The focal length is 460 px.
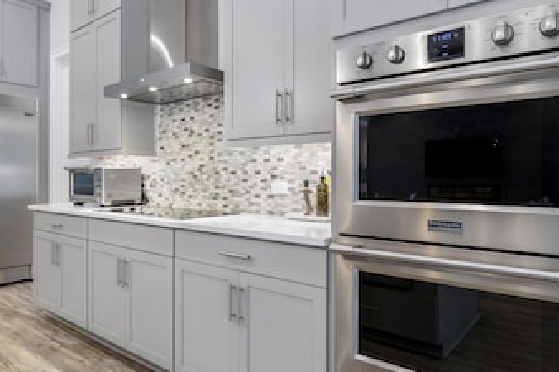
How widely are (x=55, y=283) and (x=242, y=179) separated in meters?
1.65

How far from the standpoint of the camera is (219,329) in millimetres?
2225

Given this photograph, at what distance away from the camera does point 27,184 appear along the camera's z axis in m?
4.62

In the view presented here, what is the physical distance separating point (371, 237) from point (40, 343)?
99.5 inches

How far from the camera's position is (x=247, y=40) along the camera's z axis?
7.94ft

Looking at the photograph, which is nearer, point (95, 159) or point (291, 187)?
point (291, 187)

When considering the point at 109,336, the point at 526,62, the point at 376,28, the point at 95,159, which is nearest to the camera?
the point at 526,62

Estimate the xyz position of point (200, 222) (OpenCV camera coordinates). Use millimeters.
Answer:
(-415, 186, 2362)

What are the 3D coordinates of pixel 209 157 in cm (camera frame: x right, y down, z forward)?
(-51, -20, 325)

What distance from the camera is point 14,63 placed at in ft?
14.9

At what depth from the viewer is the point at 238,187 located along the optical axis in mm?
3060

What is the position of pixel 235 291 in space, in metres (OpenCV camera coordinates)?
(-0.21, 0.49, 2.15)

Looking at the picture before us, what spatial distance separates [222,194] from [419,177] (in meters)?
1.76

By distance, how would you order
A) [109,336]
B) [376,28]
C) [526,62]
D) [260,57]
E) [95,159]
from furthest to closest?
[95,159] > [109,336] > [260,57] > [376,28] > [526,62]

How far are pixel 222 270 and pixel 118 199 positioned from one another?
62.2 inches

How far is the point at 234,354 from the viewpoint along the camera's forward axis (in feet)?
7.11

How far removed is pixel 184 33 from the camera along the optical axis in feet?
9.56

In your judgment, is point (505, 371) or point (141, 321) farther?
point (141, 321)

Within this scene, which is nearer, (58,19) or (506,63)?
(506,63)

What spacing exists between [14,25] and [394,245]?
468 cm

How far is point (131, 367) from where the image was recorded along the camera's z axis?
2.73m

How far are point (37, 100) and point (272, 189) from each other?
335cm

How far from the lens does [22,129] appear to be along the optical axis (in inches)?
181
